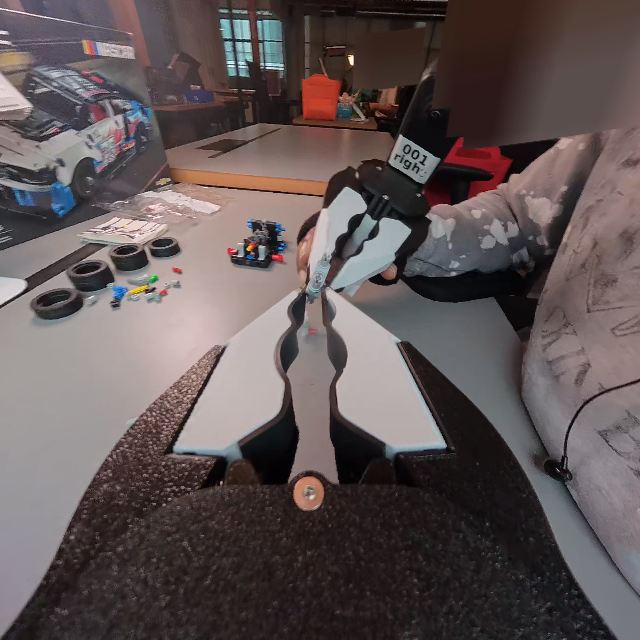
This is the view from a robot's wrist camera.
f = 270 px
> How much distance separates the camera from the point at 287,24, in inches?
177.1 inches
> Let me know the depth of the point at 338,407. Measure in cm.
7.3 centimeters
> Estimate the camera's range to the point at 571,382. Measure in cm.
20.3 centimeters
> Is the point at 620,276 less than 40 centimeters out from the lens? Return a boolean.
true
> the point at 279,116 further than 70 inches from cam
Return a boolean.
true
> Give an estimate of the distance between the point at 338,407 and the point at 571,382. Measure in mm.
227 millimeters
